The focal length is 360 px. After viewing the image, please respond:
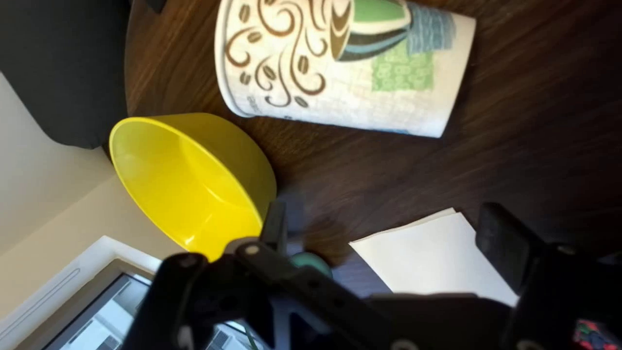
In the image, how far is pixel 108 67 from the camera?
1.21m

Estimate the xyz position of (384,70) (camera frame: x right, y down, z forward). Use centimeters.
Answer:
(3.2, -4.9, 16.4)

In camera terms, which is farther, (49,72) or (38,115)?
(38,115)

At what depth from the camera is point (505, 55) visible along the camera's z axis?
194 millimetres

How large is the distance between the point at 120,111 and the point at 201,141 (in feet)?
4.14

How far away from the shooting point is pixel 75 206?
1507 mm

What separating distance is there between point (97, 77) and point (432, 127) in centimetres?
131.4

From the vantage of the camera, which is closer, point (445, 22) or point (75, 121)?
point (445, 22)

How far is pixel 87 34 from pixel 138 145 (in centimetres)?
100.0

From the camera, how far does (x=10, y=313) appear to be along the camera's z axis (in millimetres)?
1139

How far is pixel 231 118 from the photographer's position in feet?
1.09

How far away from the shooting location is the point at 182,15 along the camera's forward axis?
0.939 ft

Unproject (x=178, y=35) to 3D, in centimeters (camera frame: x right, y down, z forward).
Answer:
(-11.4, -11.9, 30.1)

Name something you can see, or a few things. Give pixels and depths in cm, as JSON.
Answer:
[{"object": "coffee cup", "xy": [345, 72], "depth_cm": 16.7}, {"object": "counter", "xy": [340, 165], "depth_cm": 30.3}]

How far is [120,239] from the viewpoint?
134.0cm

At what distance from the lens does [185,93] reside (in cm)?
34.3

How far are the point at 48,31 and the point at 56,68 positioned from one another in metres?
0.12

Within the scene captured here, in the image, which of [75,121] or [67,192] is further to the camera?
[67,192]
